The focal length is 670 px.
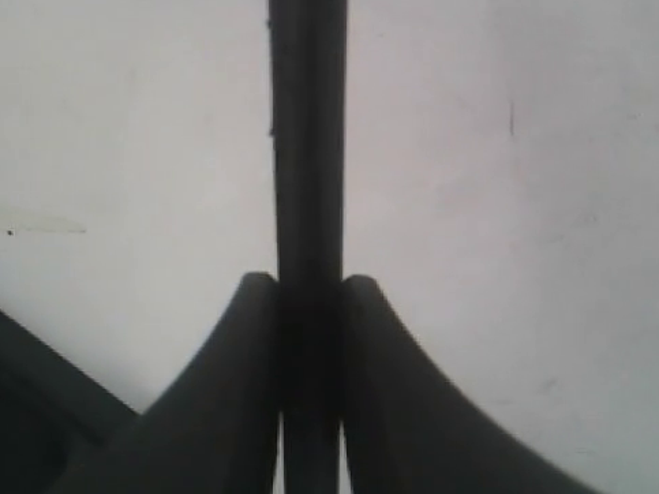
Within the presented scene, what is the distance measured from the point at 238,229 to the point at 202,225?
10mm

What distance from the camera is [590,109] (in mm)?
158

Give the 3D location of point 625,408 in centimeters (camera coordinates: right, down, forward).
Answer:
(9.2, 5.0, 22.1)

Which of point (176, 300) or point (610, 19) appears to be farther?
point (176, 300)

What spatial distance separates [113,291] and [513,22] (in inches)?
5.58

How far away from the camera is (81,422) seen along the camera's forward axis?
244mm

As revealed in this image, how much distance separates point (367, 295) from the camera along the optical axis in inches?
4.33

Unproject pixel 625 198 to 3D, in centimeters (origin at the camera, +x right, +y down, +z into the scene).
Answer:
(7.4, -1.2, 17.2)

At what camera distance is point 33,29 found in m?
0.16

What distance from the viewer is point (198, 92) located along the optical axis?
0.17 meters

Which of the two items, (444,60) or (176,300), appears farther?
(176,300)

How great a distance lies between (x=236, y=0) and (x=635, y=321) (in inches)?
5.54

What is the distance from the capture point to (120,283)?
0.21 meters

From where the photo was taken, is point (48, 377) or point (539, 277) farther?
point (48, 377)

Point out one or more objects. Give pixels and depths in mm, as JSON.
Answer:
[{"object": "brush handle", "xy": [306, 92], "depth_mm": 90}]

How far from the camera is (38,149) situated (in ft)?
0.59

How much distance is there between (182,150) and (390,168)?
5.6 cm

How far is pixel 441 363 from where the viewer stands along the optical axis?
8.57 inches
